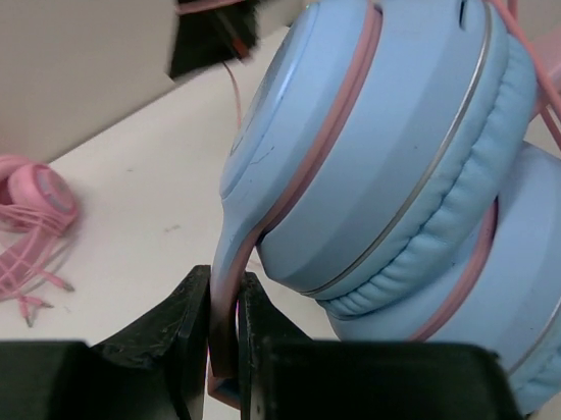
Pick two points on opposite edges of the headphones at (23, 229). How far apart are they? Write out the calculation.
Actual size ≈ 19.5 cm
Opposite edges: (2, 299), (44, 165)
Size in the image = √((44 − 2)² + (299 − 165)²) = 140 px
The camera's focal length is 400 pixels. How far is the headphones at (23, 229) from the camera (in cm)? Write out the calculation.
Distance from the camera = focal length × actual size ÷ size in the image = 400 × 19.5 ÷ 140 = 55.7 cm
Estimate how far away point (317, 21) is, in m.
0.090
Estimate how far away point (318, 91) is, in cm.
8.6
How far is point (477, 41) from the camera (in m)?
0.080
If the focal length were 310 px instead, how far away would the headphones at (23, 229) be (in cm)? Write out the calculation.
Distance from the camera = focal length × actual size ÷ size in the image = 310 × 19.5 ÷ 140 = 43.2 cm
